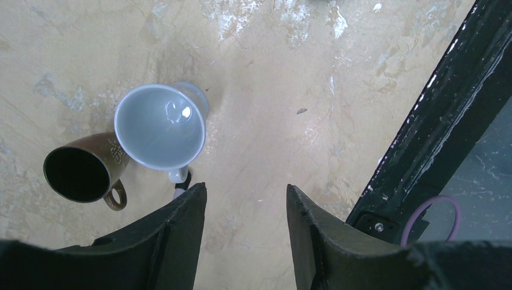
Suppose the brown mug at column 84, row 166 gets packed so it sits right over the white mug at column 162, row 111. In the photo, does the brown mug at column 84, row 166 move right or left? Answer: right
When shrinking the frame from the left edge only, which survives the crop longest, the brown mug at column 84, row 166 or the white mug at column 162, row 111? Answer: the white mug
